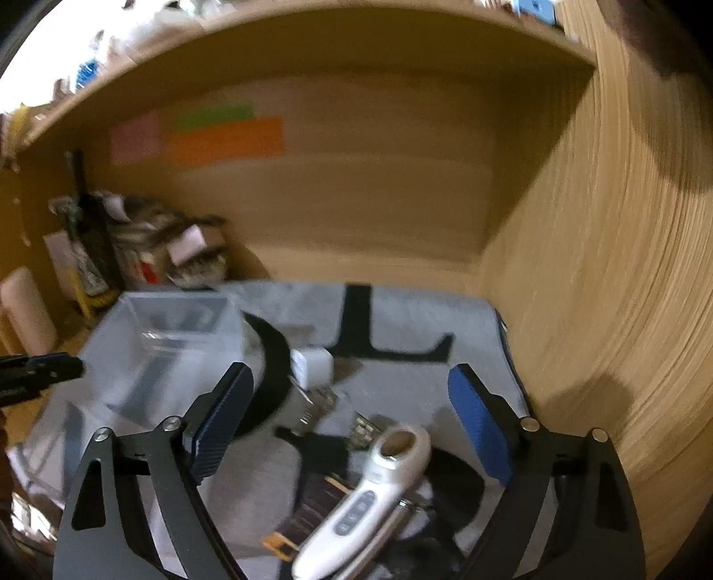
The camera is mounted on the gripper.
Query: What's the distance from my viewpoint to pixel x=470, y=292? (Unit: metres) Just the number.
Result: 0.444
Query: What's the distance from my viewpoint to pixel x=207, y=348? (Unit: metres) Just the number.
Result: 0.299
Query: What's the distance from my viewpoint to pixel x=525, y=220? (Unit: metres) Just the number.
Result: 0.272
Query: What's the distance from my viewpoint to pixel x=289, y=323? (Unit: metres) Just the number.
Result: 0.352
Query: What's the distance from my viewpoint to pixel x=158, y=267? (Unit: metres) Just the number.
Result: 0.366
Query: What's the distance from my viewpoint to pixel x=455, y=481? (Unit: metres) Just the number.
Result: 0.178
